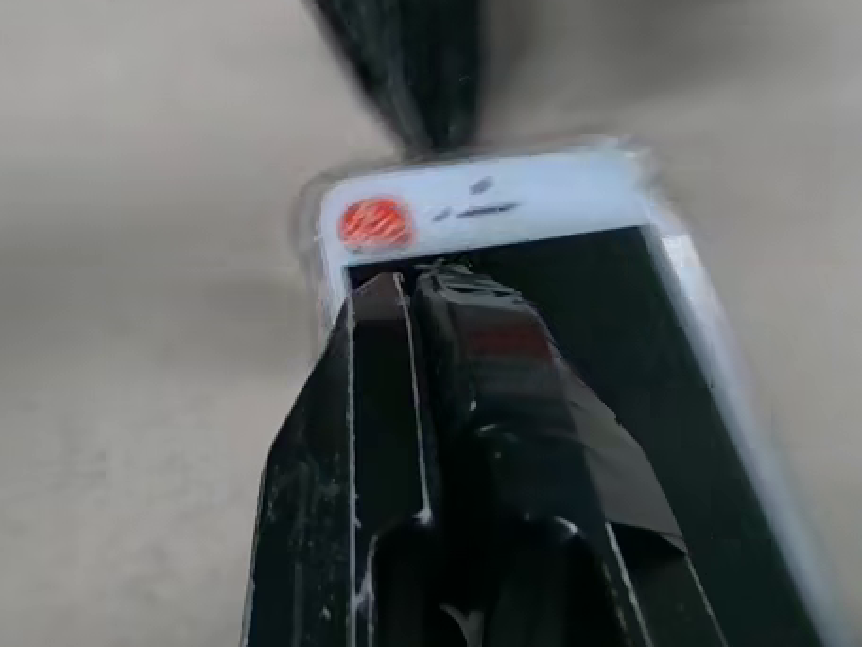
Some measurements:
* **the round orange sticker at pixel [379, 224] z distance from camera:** 12cm
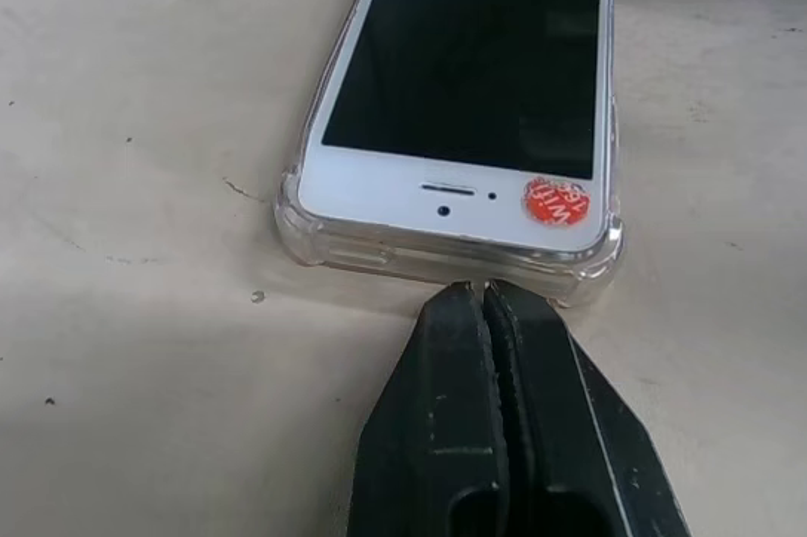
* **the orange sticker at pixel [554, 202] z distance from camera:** 10cm
